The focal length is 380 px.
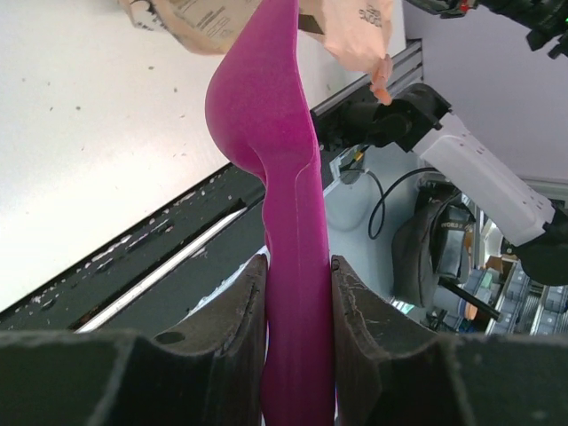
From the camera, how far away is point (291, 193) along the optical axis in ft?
0.446

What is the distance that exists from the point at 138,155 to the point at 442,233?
0.702 metres

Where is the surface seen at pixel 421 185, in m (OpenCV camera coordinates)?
(0.322, -0.065, 0.875)

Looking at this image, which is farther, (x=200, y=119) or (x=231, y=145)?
(x=200, y=119)

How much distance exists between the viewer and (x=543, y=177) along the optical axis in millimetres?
741

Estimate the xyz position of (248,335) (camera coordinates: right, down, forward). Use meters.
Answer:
(-0.007, 0.026, 0.082)

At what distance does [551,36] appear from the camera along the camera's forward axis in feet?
1.189

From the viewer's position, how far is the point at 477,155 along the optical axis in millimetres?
482

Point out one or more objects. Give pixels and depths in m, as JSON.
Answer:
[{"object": "bag", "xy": [352, 22], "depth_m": 0.293}, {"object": "scoop", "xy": [268, 115], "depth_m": 0.148}]

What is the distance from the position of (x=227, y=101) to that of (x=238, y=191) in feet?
1.000

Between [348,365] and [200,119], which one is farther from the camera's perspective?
[200,119]

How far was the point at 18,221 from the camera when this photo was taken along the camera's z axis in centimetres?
29.7

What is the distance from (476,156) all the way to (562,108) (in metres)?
0.333

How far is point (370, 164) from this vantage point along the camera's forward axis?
0.680m

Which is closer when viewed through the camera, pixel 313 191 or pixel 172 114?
pixel 313 191

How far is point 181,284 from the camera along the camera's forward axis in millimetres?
416

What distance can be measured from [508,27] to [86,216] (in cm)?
72.8

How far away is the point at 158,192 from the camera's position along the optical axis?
38.1cm
